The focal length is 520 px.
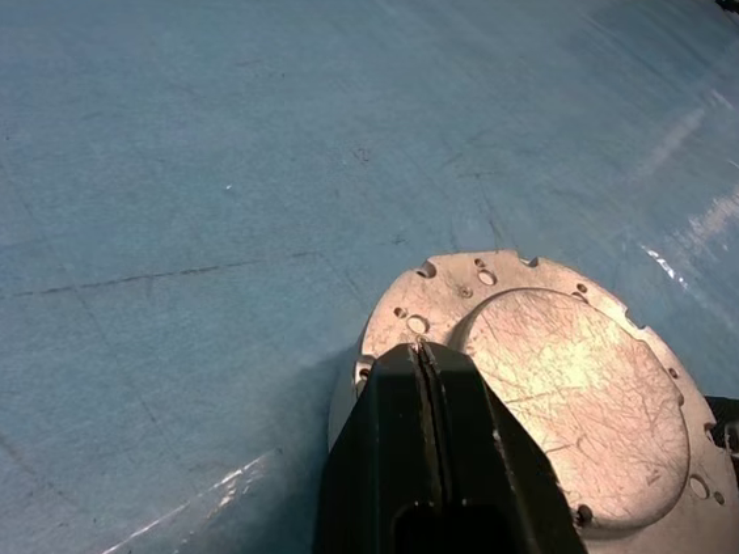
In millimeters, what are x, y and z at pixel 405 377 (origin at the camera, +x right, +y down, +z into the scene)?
(6, 16, 80)

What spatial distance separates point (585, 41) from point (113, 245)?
41.6cm

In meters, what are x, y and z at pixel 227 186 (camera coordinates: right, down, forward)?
(-0.049, -0.031, 0.178)

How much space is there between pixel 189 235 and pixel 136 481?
7.5cm

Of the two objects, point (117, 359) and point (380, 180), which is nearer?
point (117, 359)

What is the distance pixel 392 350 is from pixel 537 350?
4.1cm

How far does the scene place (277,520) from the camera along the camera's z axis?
0.385 ft

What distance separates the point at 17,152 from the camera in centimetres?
15.5

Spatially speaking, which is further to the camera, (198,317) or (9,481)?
(198,317)

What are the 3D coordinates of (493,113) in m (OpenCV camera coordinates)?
(0.068, -0.090, 0.287)

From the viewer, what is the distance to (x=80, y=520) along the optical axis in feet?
0.337

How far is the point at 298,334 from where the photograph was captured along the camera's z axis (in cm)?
15.0

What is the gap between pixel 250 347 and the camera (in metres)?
0.143

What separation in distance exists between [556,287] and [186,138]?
0.135m

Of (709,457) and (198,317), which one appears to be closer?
(709,457)

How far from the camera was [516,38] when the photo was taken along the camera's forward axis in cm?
37.0

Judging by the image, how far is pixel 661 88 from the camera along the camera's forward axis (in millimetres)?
426

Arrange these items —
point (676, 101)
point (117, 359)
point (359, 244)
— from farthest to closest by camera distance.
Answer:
point (676, 101)
point (359, 244)
point (117, 359)

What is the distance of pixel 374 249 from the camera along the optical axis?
0.183 metres

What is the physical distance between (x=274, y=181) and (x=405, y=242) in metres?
0.052

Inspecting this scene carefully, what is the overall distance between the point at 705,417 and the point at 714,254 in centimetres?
19.9

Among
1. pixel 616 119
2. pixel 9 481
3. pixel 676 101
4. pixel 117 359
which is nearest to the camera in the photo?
pixel 9 481

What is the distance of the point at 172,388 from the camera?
0.128 meters
